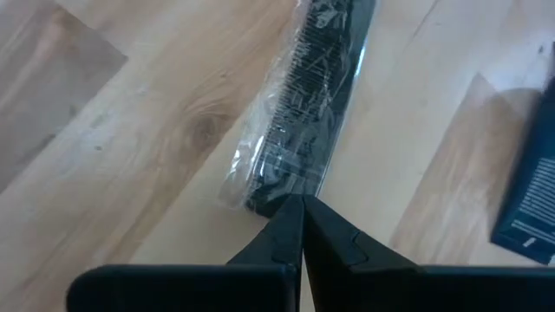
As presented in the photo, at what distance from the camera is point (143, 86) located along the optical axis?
0.101m

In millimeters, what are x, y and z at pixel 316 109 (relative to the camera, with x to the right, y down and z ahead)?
(16, -21, 120)

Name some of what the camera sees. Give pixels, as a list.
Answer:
- clear-wrapped black comb [298,122]

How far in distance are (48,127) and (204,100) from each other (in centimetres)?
5.1

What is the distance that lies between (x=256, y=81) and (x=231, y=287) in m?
0.093

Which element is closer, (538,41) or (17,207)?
(17,207)

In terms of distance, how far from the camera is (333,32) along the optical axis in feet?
0.410

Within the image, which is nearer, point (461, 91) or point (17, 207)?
point (17, 207)

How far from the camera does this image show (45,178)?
0.295 ft

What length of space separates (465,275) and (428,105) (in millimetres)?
127

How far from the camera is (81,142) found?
9.4cm

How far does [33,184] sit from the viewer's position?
0.089 metres

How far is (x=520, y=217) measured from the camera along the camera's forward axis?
0.145m

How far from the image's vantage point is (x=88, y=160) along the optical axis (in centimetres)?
9.4

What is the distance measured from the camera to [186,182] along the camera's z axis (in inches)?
4.06

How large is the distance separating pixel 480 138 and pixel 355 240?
0.127 meters

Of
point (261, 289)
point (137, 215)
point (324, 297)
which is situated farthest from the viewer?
point (137, 215)

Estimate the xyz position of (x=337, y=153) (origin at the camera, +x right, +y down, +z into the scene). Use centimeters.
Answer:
(2.6, -0.2, 12.3)
